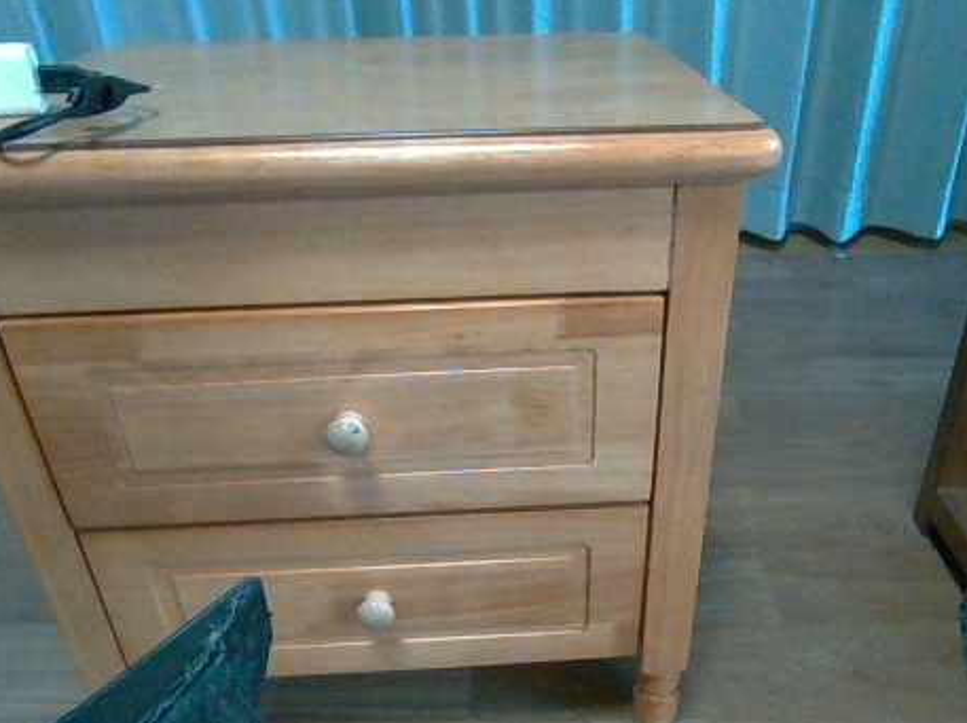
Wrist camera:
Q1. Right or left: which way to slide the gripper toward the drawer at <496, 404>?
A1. Left

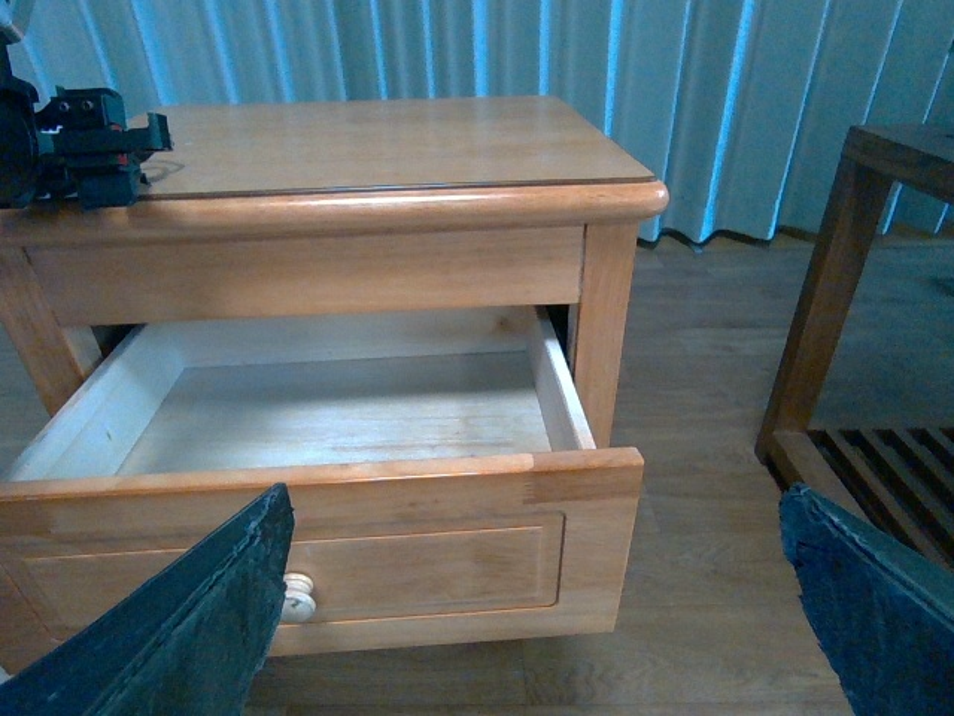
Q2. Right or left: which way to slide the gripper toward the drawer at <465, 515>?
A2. Left

